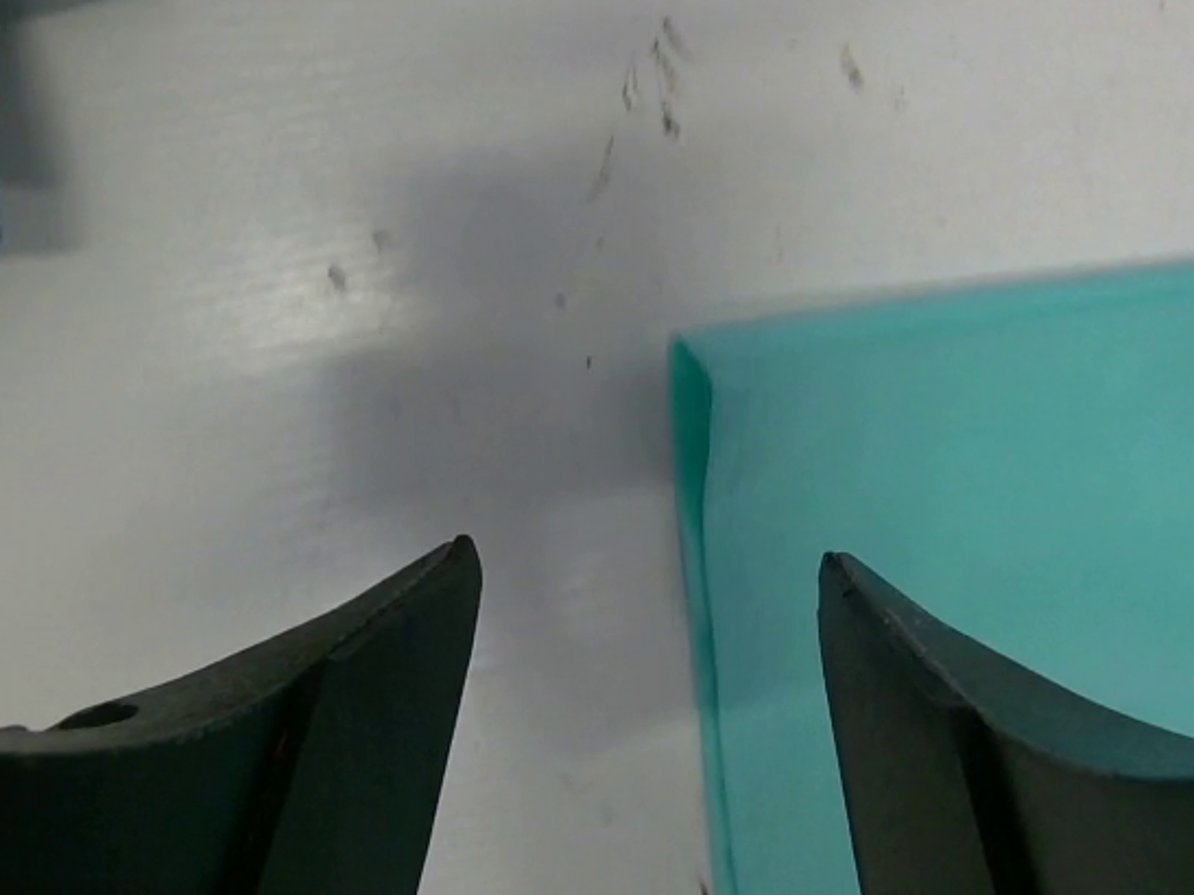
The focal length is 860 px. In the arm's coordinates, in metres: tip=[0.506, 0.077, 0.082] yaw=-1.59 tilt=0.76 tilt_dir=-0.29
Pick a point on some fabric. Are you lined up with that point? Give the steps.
Fabric: at (1116, 472)
Spot straight below the gripper: (594, 497)
Error right in the picture ≈ 0.154 m
Error up in the picture ≈ 0.000 m
Picture right, in the arm's axes = (cos(yaw), sin(yaw)) = (cos(-1.59), sin(-1.59)) = (-0.019, -1.000)
Picture up, in the arm's axes = (-sin(yaw), cos(yaw)) = (1.000, -0.019)
Move = error right · picture right + error up · picture up = 0.154 · (-0.019, -1.000) + 0.000 · (1.000, -0.019) = (-0.003, -0.154) m
New position = tip + move = (0.506, 0.077) + (-0.003, -0.154) = (0.503, -0.077) m
Distance to move = √((-0.003)² + (-0.154)²) = 0.154 m
Lined up (within 0.02 m)? 0.154 ≥ 0.02, so no
